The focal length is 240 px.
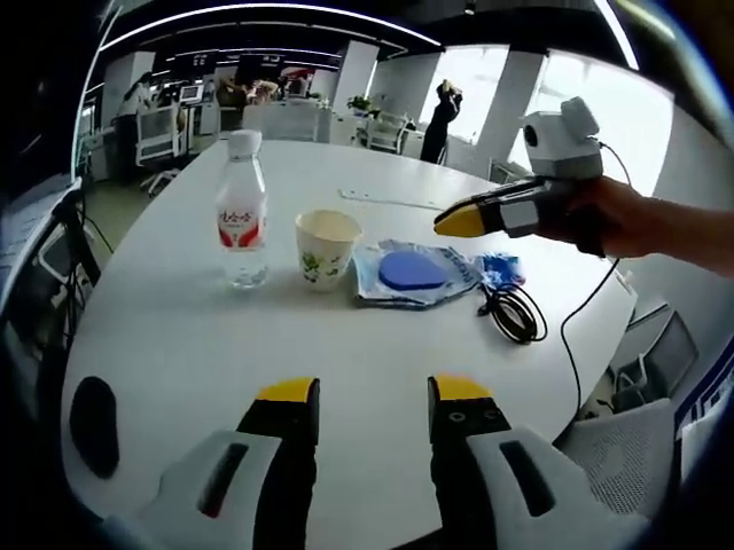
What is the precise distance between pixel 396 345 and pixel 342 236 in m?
0.139

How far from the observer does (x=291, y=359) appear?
21.1cm

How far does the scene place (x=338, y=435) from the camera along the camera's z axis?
0.546 feet

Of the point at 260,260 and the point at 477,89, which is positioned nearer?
the point at 260,260

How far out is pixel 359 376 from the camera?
0.709 feet

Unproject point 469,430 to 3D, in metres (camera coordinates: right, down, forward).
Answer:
(0.032, 0.053, 0.065)

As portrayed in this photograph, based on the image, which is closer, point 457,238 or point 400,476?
point 400,476

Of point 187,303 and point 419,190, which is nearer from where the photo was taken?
point 187,303

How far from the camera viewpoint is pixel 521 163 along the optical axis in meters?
2.295

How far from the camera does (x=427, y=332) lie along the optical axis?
280 millimetres

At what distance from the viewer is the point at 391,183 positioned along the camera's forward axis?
0.681 metres

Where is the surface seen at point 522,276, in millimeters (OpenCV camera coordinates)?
(303, 7, 431)

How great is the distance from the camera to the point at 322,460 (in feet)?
0.479

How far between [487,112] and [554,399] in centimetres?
352.2

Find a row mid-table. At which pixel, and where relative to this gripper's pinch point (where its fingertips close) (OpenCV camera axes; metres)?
[172, 344], offset (-0.200, 0.021, 0.048)

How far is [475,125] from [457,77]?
1.153m

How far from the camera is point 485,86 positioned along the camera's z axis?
2500 mm

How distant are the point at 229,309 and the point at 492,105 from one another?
3623 millimetres
